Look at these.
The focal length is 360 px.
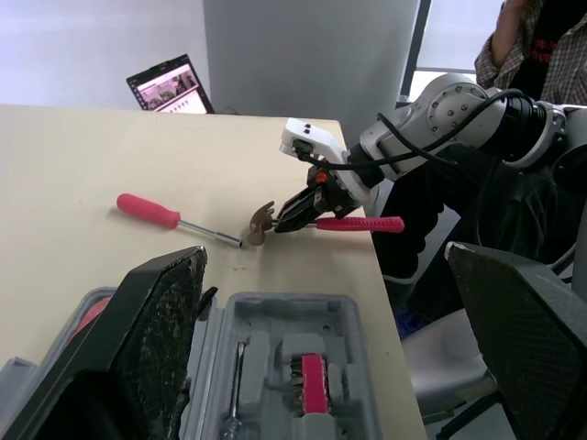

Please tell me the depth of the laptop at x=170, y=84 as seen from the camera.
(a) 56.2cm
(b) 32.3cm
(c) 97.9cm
c
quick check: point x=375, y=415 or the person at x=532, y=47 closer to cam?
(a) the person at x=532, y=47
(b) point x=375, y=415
b
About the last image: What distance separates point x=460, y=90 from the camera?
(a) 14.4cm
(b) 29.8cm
b
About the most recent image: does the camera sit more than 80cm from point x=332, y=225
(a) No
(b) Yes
a
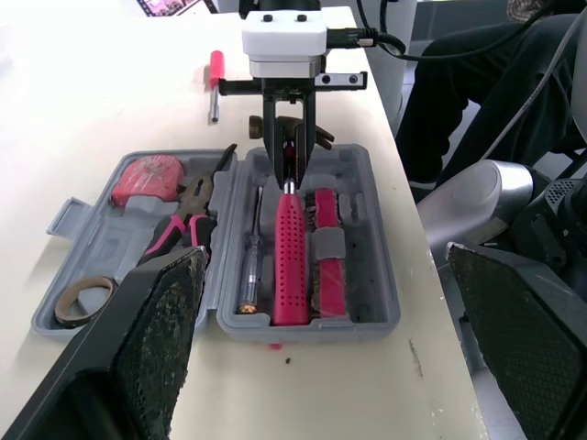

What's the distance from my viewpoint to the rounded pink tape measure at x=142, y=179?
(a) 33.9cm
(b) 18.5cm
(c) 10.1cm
a
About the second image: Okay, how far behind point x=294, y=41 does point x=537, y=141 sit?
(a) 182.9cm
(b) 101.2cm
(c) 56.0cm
c
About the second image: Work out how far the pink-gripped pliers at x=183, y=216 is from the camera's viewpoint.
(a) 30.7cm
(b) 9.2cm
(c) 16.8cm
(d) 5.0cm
a
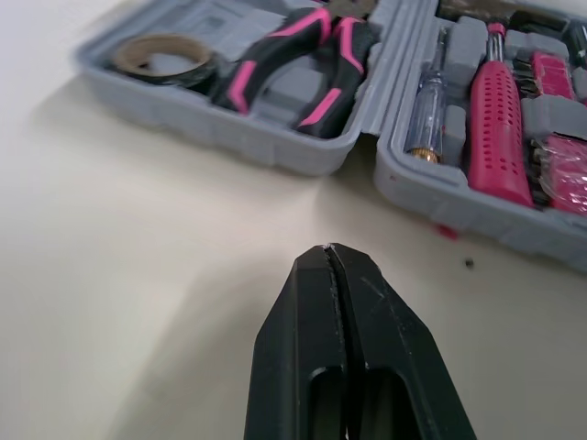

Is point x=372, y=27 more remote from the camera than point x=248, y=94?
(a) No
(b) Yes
b
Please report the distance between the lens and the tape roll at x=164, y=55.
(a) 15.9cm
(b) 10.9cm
a
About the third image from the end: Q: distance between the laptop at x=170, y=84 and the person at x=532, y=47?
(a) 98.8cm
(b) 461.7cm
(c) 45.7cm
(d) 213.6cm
a
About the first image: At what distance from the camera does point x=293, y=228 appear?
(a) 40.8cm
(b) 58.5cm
a
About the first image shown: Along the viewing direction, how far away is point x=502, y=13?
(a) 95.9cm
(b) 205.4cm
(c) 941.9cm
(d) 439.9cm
a
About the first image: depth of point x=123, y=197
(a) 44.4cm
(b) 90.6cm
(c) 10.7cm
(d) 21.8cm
a
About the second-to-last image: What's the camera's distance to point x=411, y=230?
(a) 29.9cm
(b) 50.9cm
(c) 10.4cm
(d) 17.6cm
a
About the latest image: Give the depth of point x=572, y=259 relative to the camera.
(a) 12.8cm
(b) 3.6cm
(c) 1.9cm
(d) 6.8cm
a
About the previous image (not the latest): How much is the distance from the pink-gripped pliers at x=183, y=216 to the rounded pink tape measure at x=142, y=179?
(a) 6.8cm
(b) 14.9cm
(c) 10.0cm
a
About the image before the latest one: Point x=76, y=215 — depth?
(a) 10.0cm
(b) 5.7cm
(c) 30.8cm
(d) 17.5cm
c
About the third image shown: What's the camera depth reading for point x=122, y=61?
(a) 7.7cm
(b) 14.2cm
b
